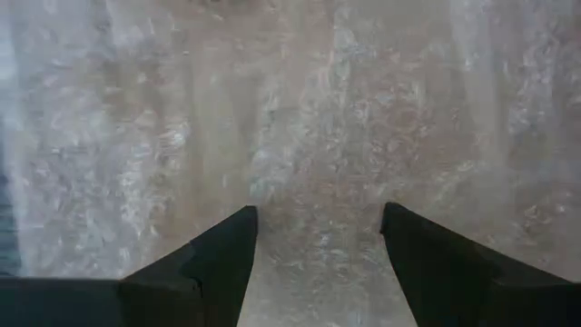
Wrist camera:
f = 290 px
I'm teleoperating. How do I nudge the gripper in its own frame to get to the bubble wrap sheet seen at column 313, row 109?
0.002 m to the left, 0.036 m up, 0.017 m forward
